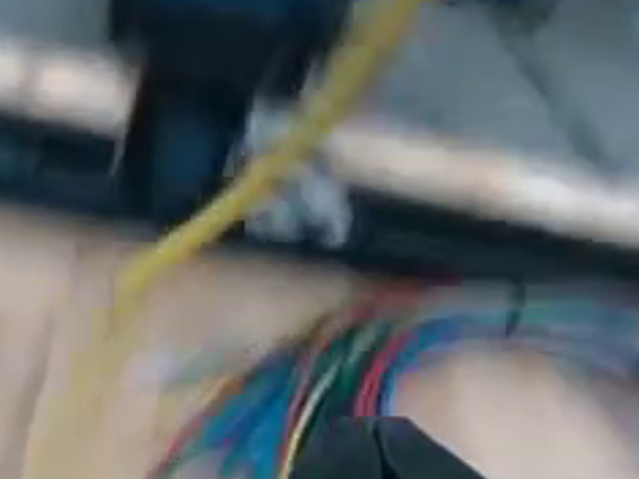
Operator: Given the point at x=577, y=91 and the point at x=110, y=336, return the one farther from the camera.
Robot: point at x=577, y=91
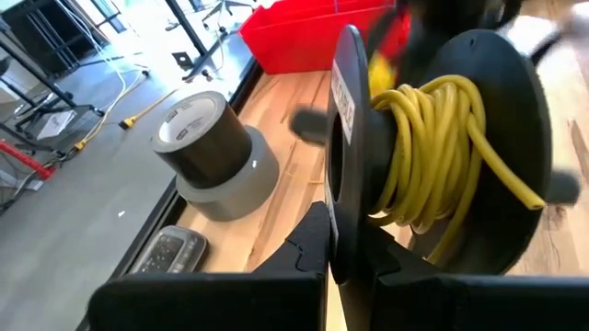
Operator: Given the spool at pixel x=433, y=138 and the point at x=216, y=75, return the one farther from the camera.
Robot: point at x=216, y=75
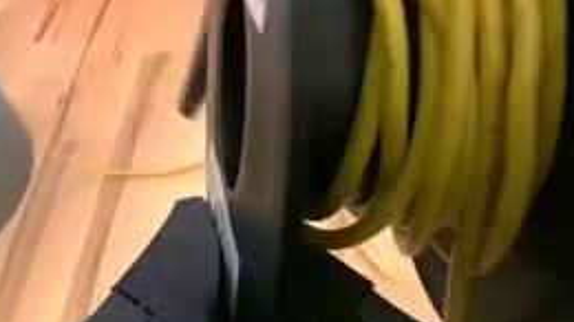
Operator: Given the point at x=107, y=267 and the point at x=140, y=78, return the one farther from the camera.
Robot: point at x=140, y=78
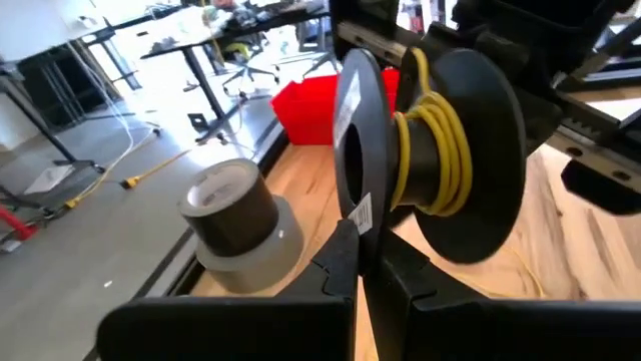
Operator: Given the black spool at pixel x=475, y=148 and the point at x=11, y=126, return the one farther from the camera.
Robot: point at x=11, y=126
